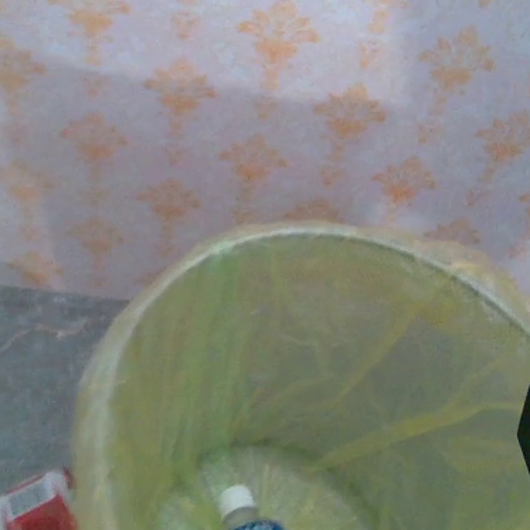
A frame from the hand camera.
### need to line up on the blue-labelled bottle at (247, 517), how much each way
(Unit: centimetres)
right 0.3, down 35.7

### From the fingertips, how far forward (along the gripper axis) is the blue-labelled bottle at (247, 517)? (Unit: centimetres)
22.7

